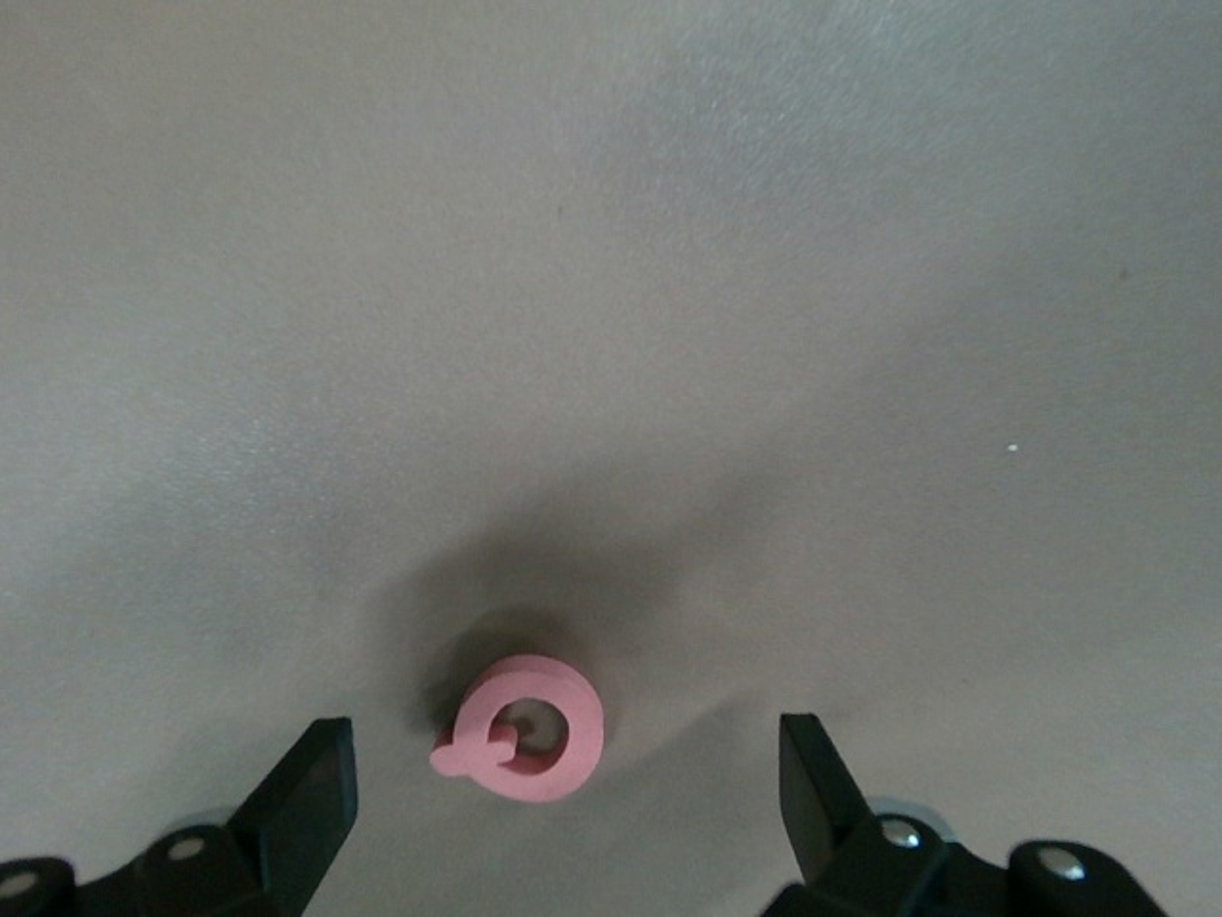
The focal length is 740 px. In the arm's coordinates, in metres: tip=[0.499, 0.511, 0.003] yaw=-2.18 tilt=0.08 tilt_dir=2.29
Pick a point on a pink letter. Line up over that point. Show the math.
Pink letter: pixel (522, 726)
Going straight down, the gripper lands at: (566, 730)
Error right in the image ≈ -0.010 m
Error up in the image ≈ 0.000 m
Image right, in the arm's axes = (cos(yaw), sin(yaw)) = (cos(-2.18), sin(-2.18)) = (-0.572, -0.820)
Image up, in the arm's axes = (-sin(yaw), cos(yaw)) = (0.820, -0.572)
Move = error right × image right + error up × image up = -0.010 × (-0.572, -0.820) + 0.000 × (0.820, -0.572) = (0.006, 0.008) m
New position = tip + move = (0.499, 0.511) + (0.006, 0.008) = (0.505, 0.519) m
Distance to move = √(0.006² + 0.008²) = 0.010 m
Already lined up (within 0.02 m)? 0.010 < 0.02, so yes
